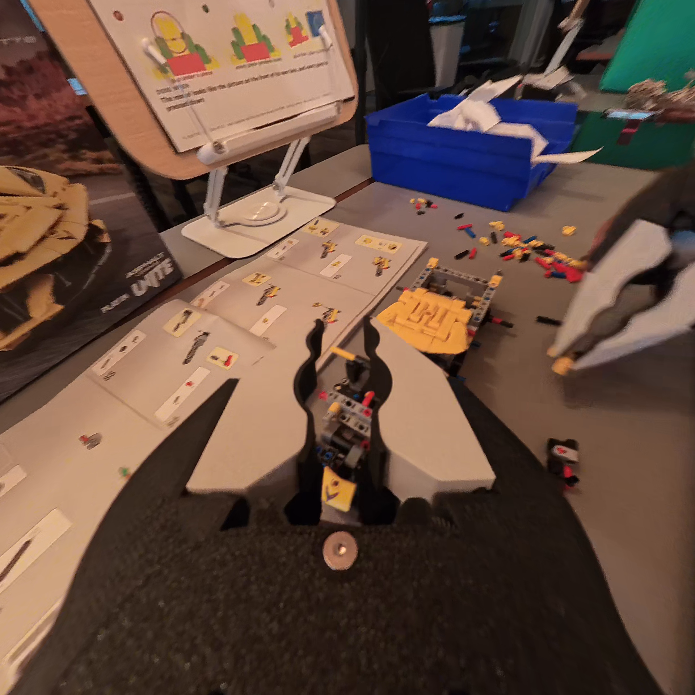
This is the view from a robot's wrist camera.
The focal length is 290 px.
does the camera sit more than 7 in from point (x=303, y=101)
Yes

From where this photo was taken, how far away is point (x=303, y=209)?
499 mm

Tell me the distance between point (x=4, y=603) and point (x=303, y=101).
526 mm

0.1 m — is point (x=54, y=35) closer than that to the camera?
No

